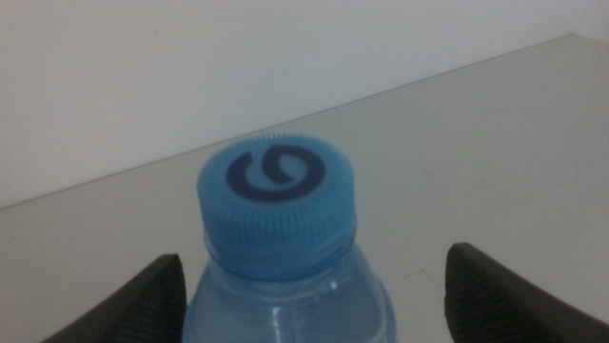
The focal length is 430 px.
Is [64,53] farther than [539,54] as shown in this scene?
No

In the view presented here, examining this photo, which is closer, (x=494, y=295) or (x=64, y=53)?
(x=494, y=295)

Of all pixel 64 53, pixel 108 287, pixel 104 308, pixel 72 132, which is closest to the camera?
pixel 104 308

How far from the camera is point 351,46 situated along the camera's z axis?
1.363 ft

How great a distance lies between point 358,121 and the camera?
0.43m

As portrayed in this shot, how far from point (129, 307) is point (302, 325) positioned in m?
0.18

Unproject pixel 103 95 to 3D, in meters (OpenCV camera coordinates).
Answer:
(-0.159, -0.060, 0.335)

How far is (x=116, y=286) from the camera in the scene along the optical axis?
27.8cm

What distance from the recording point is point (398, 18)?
1.388 ft

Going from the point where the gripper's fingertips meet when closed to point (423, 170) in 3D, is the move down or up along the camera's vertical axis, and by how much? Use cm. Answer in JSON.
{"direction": "up", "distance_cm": 3.1}

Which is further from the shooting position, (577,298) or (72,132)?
(72,132)

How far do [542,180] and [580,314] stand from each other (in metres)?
0.30

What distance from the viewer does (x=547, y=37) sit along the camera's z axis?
0.55 metres

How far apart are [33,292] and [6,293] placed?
0.02 metres

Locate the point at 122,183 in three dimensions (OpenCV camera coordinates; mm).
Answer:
(-158, 9, 366)

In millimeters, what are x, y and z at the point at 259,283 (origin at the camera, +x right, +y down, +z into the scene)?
(-32, 71, 277)

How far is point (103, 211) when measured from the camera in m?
0.34

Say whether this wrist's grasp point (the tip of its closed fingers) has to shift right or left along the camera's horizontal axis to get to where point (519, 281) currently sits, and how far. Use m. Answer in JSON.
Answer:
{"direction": "right", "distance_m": 0.042}

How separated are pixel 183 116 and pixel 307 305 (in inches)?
8.04

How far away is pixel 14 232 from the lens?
0.32 meters

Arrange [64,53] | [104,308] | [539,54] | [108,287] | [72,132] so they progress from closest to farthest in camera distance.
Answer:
[104,308] < [108,287] < [64,53] < [72,132] < [539,54]

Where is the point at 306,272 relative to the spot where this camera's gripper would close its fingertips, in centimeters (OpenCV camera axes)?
(-0.5, 3.6, 16.4)

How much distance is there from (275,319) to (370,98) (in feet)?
0.94

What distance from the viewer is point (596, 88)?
47.5cm

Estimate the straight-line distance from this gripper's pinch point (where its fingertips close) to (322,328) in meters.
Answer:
0.14

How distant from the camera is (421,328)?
9.61 inches

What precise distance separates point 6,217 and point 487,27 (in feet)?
1.65
